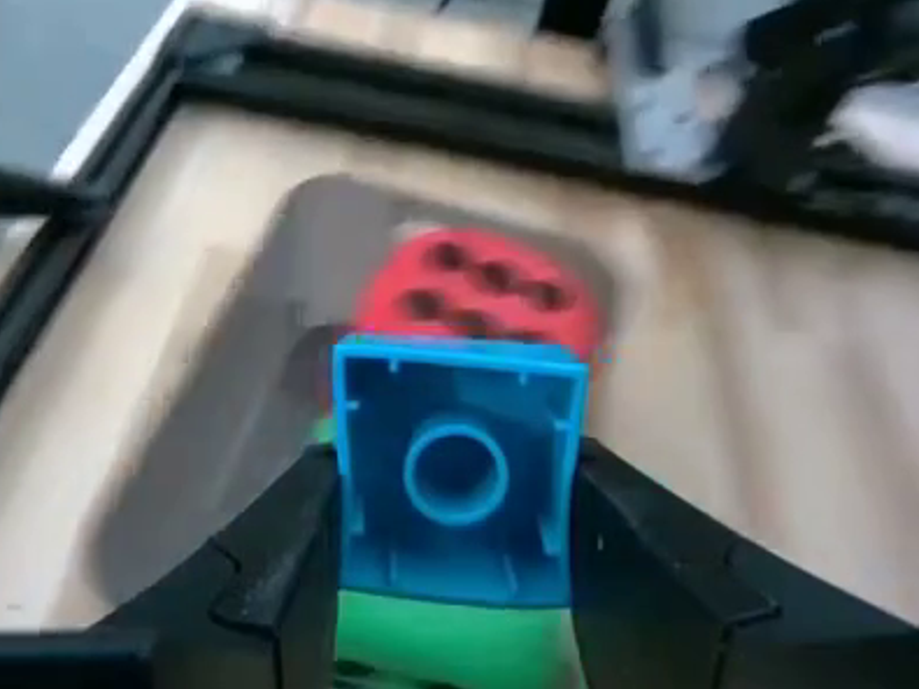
For this image, determine the depth of the blue brick. Give it in metres. Return JSON. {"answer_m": 0.099}
In this image, is the blue brick narrower than 0.01 meters? Return JSON. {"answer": false}
